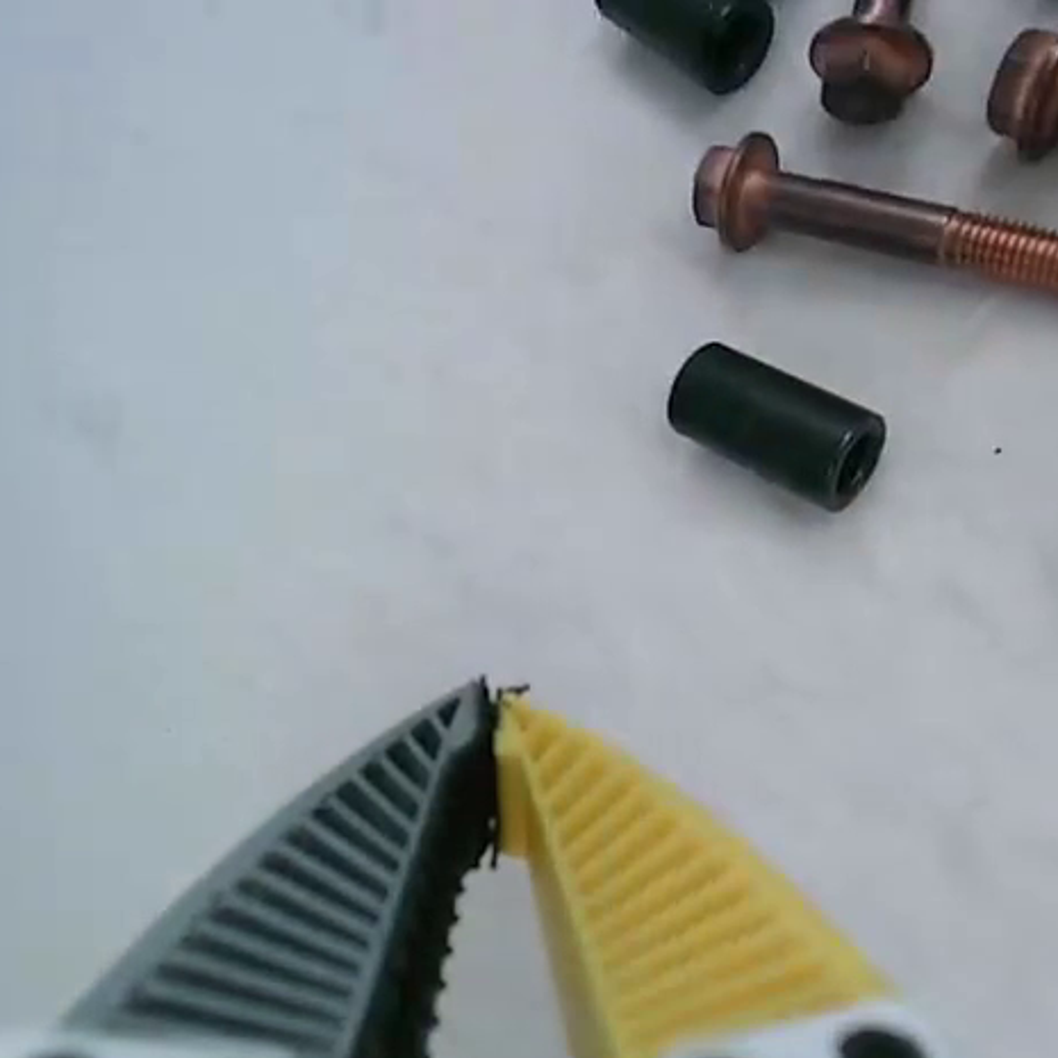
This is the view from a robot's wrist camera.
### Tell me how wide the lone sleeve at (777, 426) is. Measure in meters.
I'd put it at 0.018 m.

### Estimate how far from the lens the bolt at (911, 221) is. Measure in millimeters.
178 mm.

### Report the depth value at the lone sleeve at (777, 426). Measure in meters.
About 0.177 m.

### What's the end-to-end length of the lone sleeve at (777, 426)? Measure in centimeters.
Estimated 4.0 cm.

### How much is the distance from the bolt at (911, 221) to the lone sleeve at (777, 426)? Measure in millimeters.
It's about 42 mm.

